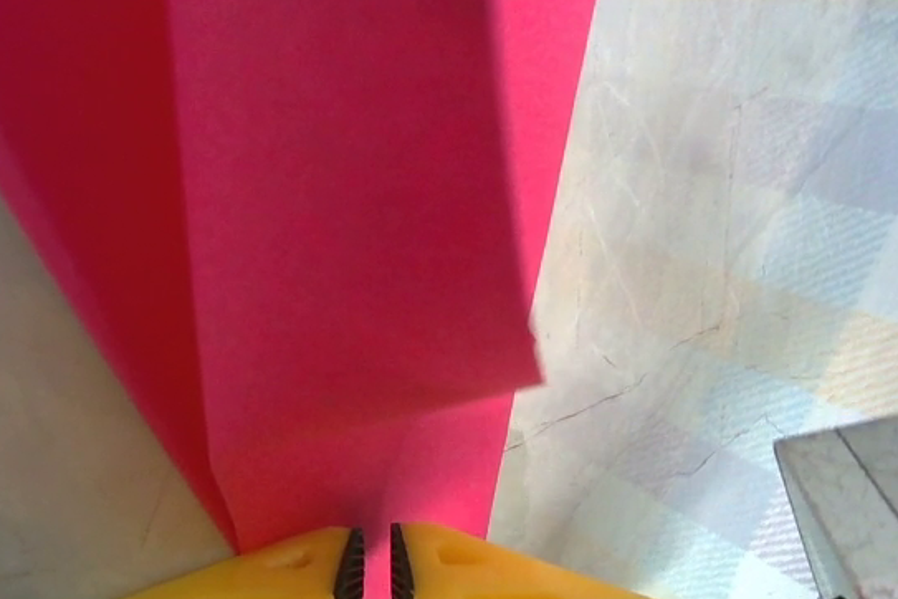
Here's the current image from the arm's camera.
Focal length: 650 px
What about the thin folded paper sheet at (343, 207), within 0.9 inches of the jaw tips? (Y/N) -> N
